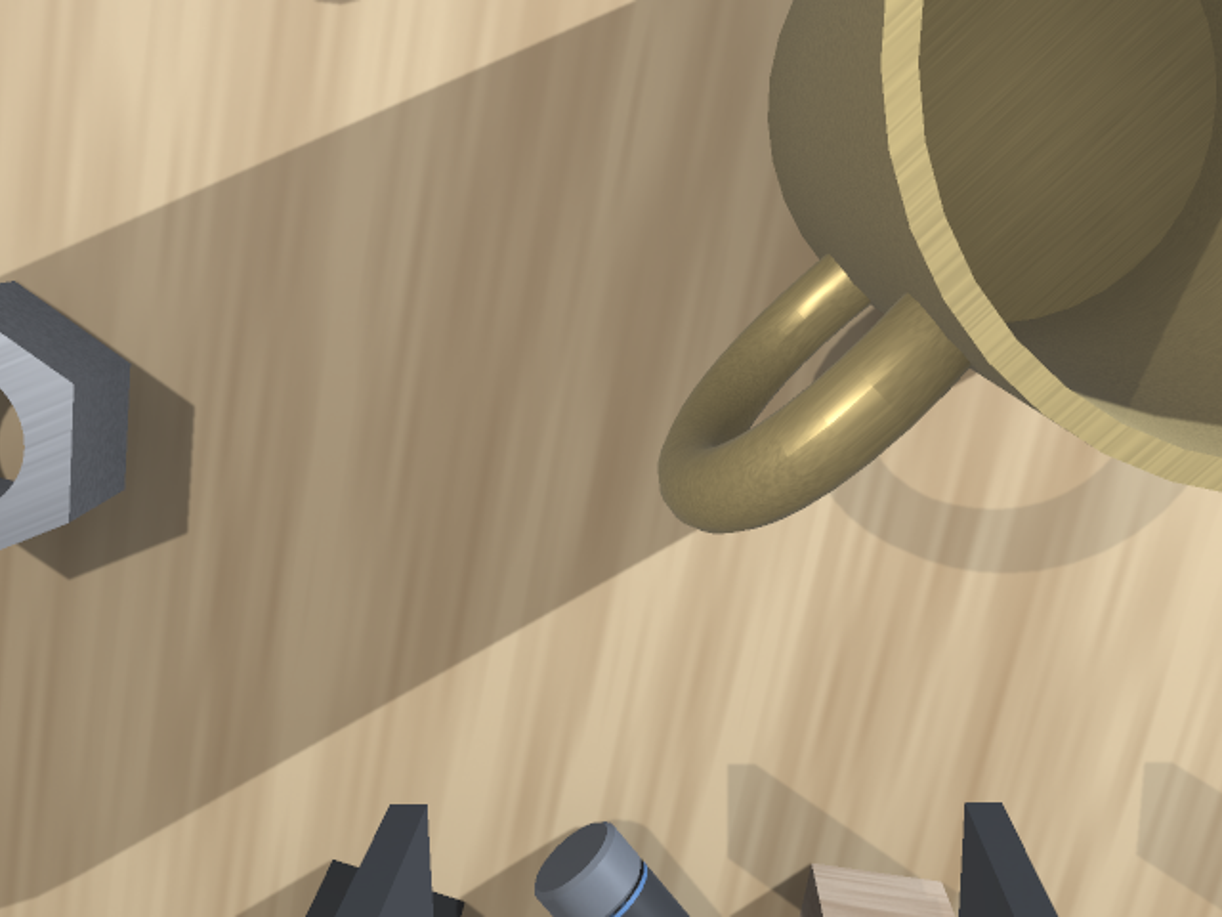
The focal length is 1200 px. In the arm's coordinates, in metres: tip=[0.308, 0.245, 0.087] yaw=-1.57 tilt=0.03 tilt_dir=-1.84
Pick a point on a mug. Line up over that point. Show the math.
Mug: at (1135, 241)
Where the gripper would land: (685, 639)
Gap right in the image ≈ 0.075 m
Gap up in the image ≈ 0.071 m
Image right, in the arm's axes = (cos(yaw), sin(yaw)) = (cos(-1.57), sin(-1.57)) = (0.001, -1.000)
Image up, in the arm's axes = (-sin(yaw), cos(yaw)) = (1.000, 0.001)
Move = gap right · image right + gap up · image up = 0.075 · (0.001, -1.000) + 0.071 · (1.000, 0.001) = (0.071, -0.075) m
New position = tip + move = (0.308, 0.245) + (0.071, -0.075) = (0.379, 0.170) m
Distance to move = √(0.071² + (-0.075)²) = 0.103 m
Already lined up (within 0.02 m)? 0.103 ≥ 0.02, so no
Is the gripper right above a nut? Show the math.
Nut: at (50, 402)
Where the gripper would land: (685, 639)
Gap right in the image ≈ -0.097 m
Gap up in the image ≈ 0.048 m
Image right, in the arm's axes = (cos(yaw), sin(yaw)) = (cos(-1.57), sin(-1.57)) = (0.001, -1.000)
Image up, in the arm's axes = (-sin(yaw), cos(yaw)) = (1.000, 0.001)
Move = gap right · image right + gap up · image up = -0.097 · (0.001, -1.000) + 0.048 · (1.000, 0.001) = (0.048, 0.097) m
New position = tip + move = (0.308, 0.245) + (0.048, 0.097) = (0.356, 0.342) m
Distance to move = √(0.048² + 0.097²) = 0.108 m
Lined up (within 0.02 m)? 0.108 ≥ 0.02, so no
